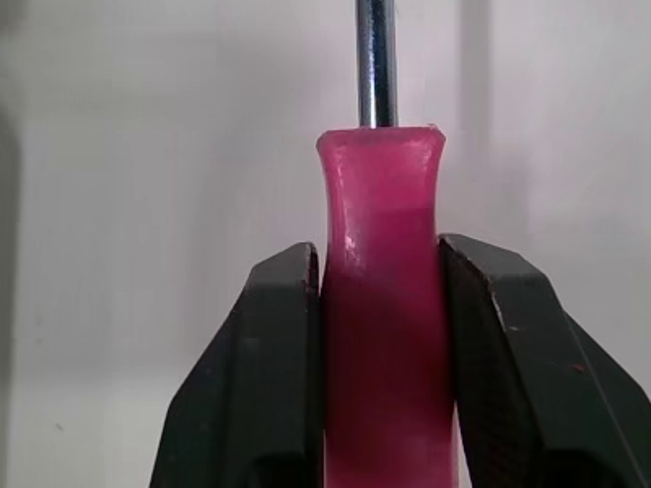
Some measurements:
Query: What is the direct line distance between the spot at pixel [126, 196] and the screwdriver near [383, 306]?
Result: 63 millimeters
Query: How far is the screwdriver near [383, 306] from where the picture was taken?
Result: 88 millimeters
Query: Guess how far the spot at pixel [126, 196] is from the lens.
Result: 125 millimeters
